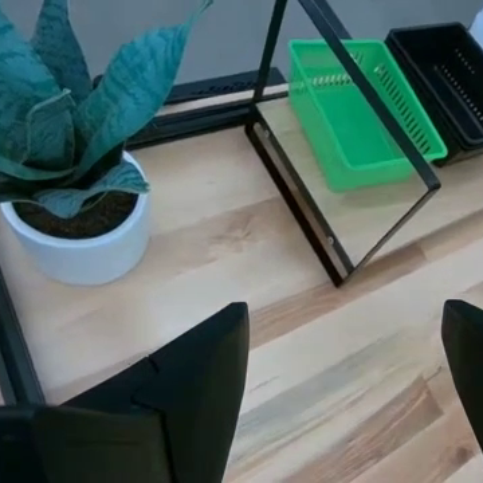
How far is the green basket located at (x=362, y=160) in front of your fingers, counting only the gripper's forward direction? 310 mm
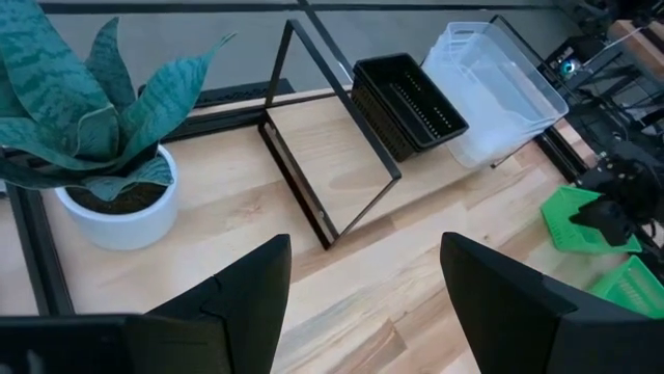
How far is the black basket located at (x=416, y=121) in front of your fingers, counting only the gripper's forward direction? 403 mm
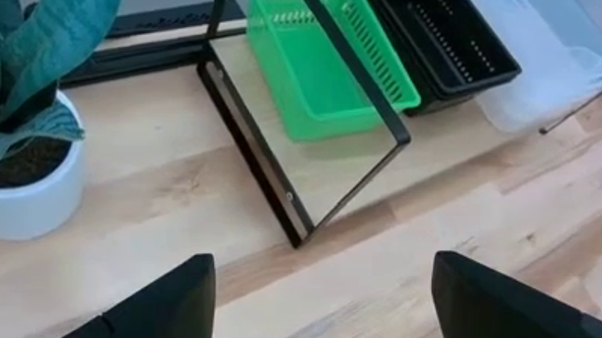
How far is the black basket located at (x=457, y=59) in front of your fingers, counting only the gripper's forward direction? 413 mm
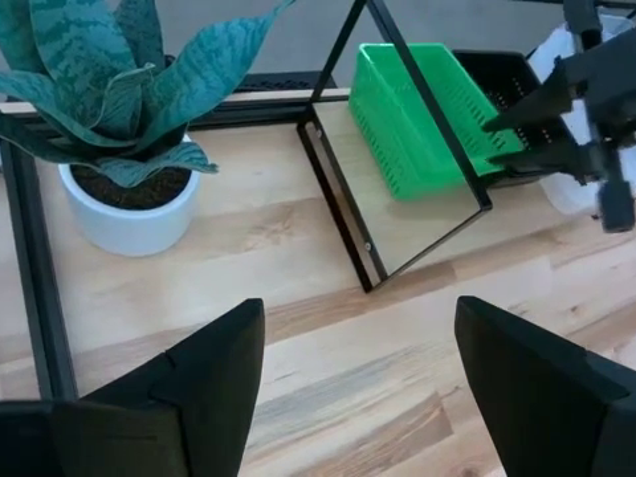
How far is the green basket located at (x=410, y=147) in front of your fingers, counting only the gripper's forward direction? 283 mm
